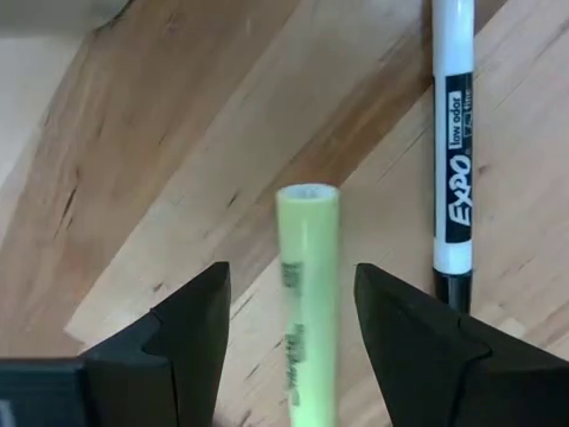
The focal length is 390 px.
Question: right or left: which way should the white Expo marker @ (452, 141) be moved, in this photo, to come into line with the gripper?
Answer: left

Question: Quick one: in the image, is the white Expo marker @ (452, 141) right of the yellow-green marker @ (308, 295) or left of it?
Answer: right

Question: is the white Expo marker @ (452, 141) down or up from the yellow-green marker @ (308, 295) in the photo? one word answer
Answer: up

